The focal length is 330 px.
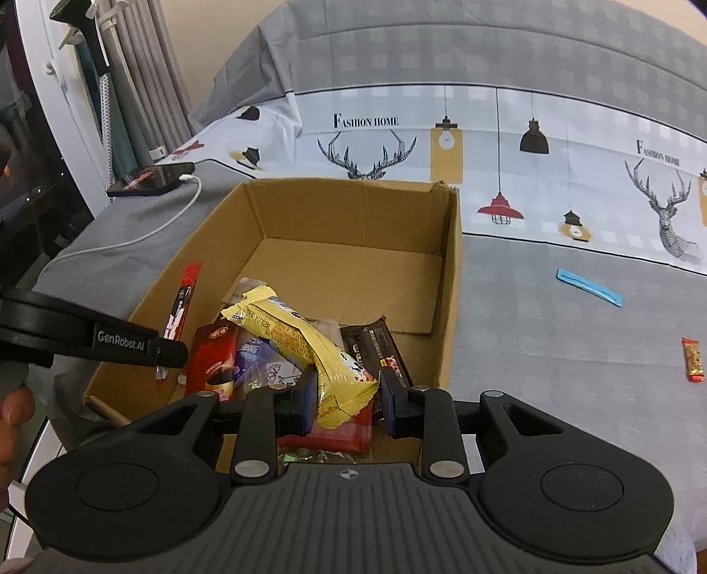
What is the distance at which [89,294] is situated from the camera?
0.277 meters

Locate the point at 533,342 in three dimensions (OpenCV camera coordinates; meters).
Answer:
(0.213, 0.055, 0.342)

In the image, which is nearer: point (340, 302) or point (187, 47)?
point (340, 302)

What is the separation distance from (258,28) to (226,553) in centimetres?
78.7

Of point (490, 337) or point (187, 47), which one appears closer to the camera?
point (490, 337)

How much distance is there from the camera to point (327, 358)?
142 mm

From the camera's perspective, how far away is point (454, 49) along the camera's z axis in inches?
18.08

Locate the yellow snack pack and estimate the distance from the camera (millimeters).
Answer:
[305,345], 151 millimeters

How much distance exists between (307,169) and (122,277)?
0.421m

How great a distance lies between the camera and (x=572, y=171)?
470 millimetres

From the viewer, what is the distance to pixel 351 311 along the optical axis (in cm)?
37.4

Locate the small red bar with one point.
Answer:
[693, 359]

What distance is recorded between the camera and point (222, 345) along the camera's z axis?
0.323 meters

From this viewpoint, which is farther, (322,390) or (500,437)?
(322,390)

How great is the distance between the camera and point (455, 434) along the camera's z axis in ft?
0.228

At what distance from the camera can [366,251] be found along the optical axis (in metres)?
0.439

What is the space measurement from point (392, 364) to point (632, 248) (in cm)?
47.8

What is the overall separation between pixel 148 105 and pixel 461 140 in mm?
837

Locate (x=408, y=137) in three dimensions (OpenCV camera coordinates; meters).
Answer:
(0.107, -0.296, 0.565)
